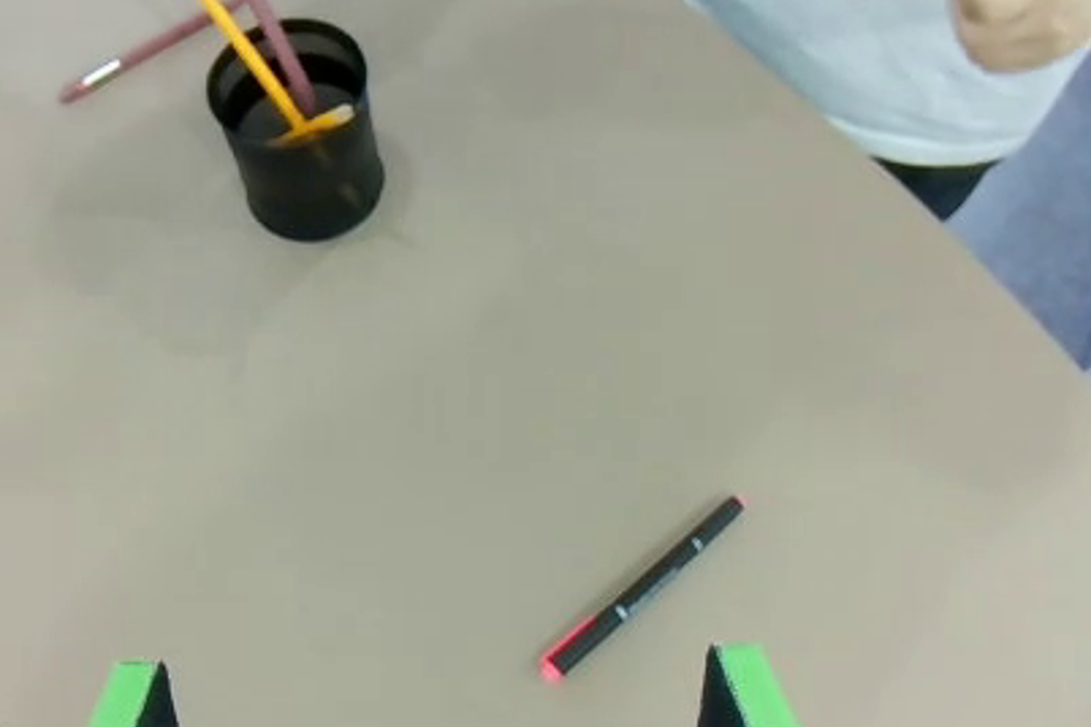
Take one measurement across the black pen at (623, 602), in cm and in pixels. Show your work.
Actual size ≈ 13.2 cm
Edges: (544, 673), (740, 501)
Size in the image = √((740 − 544)² + (673 − 501)²) = 261 px
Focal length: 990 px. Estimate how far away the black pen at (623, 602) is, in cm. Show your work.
Distance from the camera = focal length × actual size ÷ size in the image = 990 × 13.2 ÷ 261 = 50.1 cm
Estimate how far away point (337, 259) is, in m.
0.552
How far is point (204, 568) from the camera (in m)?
0.496
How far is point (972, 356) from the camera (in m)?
0.512
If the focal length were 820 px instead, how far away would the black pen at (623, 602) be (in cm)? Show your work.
Distance from the camera = focal length × actual size ÷ size in the image = 820 × 13.2 ÷ 261 = 41.5 cm
